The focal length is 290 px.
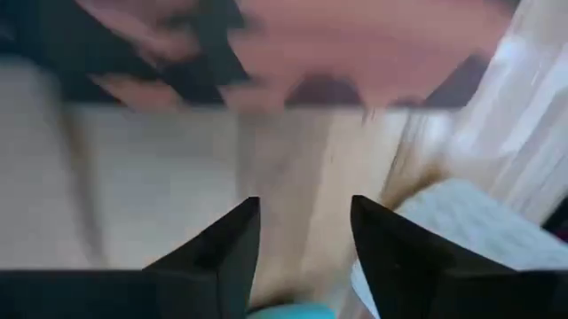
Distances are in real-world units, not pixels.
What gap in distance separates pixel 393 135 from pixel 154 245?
126 millimetres

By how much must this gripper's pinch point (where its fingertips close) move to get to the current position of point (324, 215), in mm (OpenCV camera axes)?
(13, 14, 53)

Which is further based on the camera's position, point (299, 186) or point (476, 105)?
point (476, 105)

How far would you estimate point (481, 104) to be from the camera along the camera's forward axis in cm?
18.0

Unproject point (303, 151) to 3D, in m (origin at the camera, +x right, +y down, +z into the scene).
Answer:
(0.009, -0.003, 0.129)

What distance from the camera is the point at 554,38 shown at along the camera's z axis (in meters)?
0.180

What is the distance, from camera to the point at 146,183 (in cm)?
10.1

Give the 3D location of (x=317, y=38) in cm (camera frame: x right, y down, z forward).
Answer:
(1.2, -4.3, 10.3)

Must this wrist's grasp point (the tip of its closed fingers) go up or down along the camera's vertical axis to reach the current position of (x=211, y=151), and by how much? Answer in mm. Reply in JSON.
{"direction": "up", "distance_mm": 21}

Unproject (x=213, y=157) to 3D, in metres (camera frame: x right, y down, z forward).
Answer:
(-0.026, 0.000, 0.109)

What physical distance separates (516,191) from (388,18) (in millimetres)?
307

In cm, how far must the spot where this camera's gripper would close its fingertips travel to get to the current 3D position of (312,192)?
3.9

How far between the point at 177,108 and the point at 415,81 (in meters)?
0.110

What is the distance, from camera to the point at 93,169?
0.090 meters

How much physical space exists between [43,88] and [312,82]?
0.272 ft

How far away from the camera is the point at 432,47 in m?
0.133

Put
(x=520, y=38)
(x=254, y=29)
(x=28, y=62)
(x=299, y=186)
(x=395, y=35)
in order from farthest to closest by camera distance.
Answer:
(x=520, y=38) → (x=299, y=186) → (x=395, y=35) → (x=254, y=29) → (x=28, y=62)

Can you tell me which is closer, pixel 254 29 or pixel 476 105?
pixel 254 29

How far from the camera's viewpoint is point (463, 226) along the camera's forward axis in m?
0.164

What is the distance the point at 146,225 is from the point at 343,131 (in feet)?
0.302

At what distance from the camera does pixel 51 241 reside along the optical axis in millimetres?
96

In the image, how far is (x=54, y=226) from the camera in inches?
3.70

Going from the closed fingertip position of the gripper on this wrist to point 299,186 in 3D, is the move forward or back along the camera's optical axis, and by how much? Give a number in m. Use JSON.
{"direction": "forward", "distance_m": 0.031}

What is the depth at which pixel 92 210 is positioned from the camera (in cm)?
9.7

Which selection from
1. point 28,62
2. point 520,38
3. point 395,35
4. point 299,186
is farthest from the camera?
point 520,38

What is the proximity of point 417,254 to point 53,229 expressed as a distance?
110 mm

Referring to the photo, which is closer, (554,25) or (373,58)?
(373,58)
